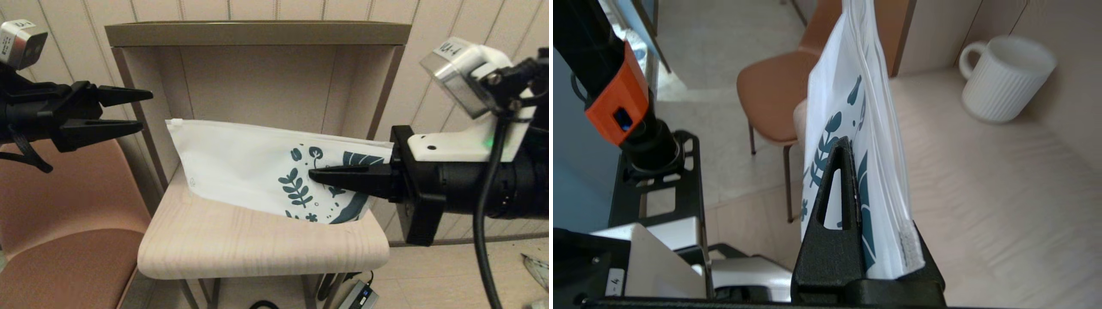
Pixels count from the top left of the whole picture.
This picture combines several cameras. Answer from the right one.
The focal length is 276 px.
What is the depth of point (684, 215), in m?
0.476
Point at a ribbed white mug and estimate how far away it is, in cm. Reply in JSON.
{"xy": [1004, 81], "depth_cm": 36.8}
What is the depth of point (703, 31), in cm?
207.3
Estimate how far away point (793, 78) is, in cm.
93.9
